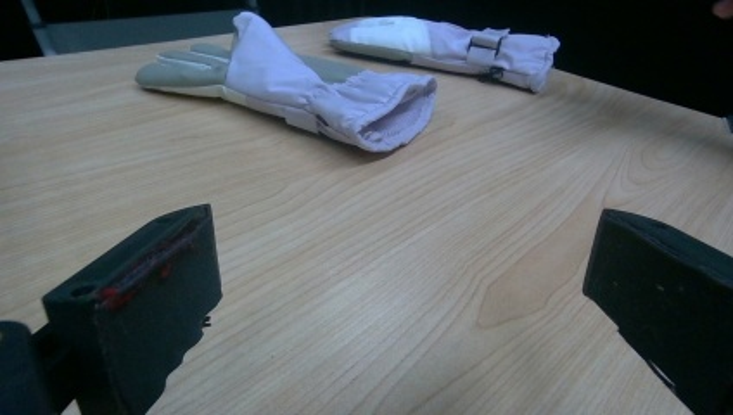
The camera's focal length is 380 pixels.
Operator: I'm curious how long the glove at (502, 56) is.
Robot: 23.6 cm
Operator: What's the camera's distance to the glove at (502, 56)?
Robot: 37.0 cm
